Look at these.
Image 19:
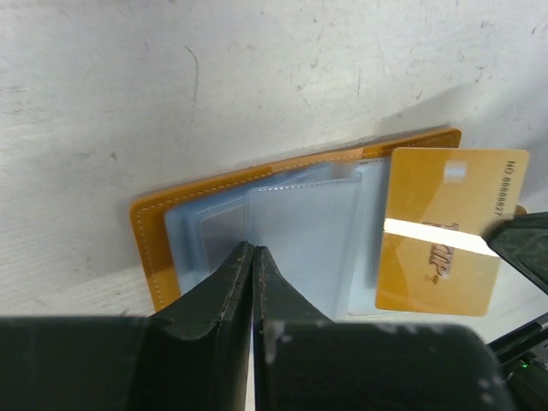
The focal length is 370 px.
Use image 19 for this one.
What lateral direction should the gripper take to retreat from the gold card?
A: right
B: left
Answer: B
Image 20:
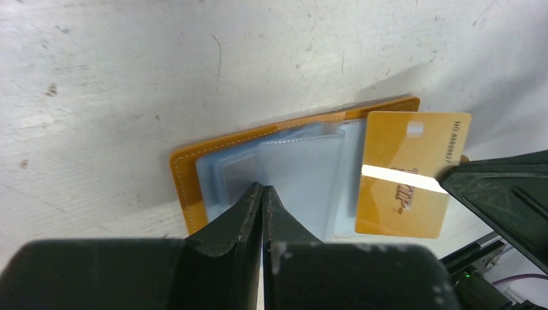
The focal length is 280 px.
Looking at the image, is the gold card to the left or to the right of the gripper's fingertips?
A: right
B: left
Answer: A
